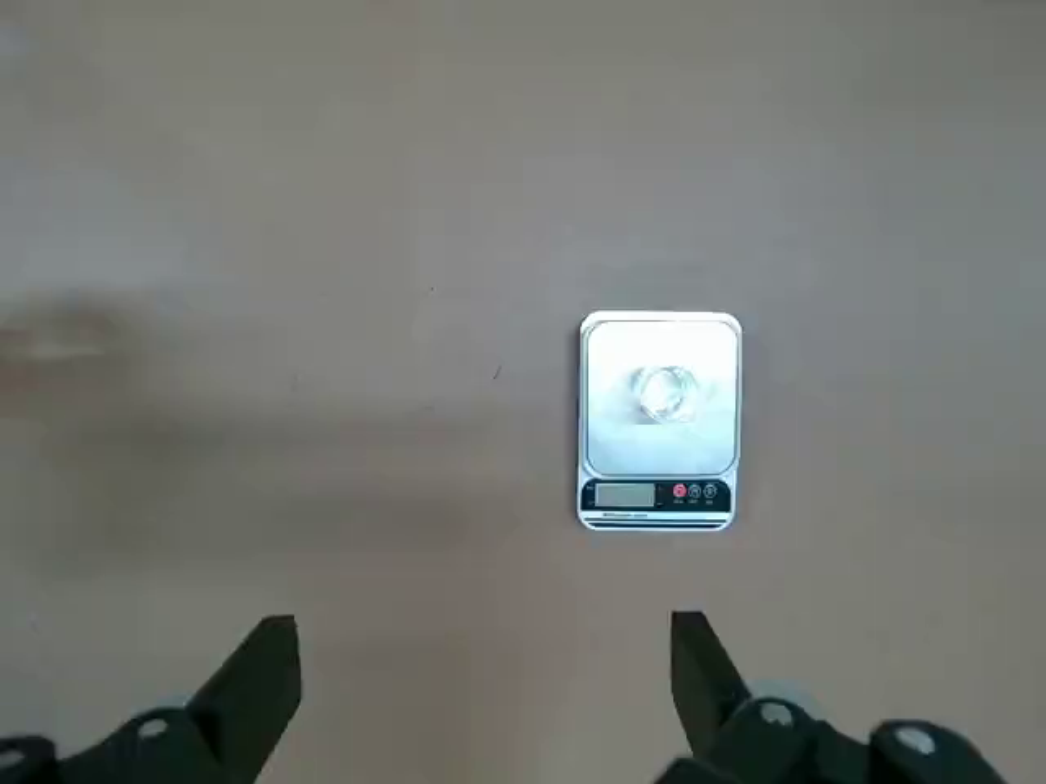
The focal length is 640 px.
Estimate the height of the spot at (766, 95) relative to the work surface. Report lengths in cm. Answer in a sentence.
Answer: Its height is 0.0 cm.
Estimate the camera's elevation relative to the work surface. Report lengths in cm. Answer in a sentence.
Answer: It's 59.6 cm up.
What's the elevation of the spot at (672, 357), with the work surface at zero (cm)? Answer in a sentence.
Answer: Its height is 3.3 cm.
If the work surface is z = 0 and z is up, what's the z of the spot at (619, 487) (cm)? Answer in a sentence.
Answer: It's 2.1 cm up.
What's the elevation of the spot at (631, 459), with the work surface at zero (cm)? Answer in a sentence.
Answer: Its height is 2.9 cm.
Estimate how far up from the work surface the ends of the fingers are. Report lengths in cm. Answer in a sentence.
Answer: The tips are 44.5 cm up.
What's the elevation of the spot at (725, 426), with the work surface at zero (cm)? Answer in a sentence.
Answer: It's 3.4 cm up.
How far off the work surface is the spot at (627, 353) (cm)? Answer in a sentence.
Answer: Its height is 3.2 cm.
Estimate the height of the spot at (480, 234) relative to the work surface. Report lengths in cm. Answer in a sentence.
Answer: Its height is 0.0 cm.
